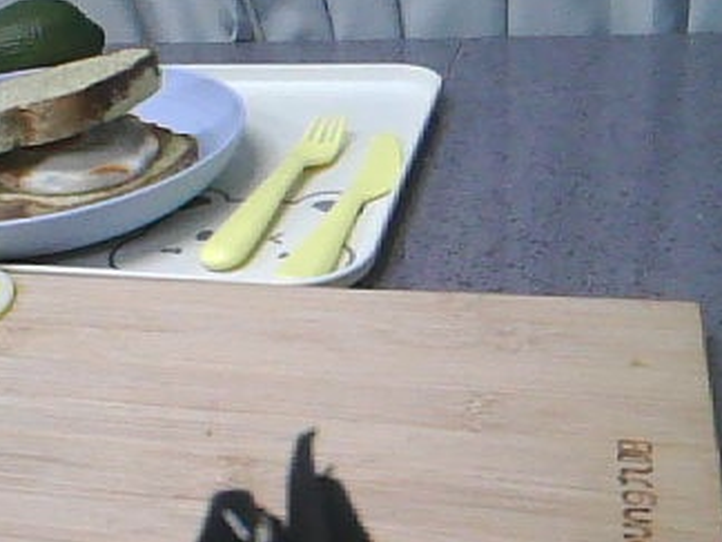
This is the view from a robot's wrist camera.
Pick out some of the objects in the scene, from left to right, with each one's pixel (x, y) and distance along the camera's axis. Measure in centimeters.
1. yellow fork: [239, 237]; 48.6 cm
2. yellow knife: [319, 253]; 47.0 cm

